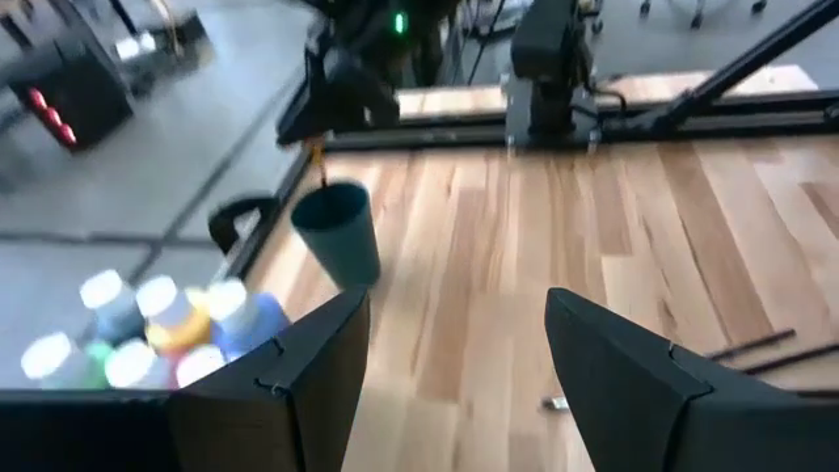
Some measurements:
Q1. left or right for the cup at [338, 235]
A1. left

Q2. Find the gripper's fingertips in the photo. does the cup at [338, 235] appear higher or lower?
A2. higher

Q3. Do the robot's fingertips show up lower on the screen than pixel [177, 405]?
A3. no

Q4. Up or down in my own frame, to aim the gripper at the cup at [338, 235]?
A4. down

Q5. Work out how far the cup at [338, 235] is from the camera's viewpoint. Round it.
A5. 40 cm

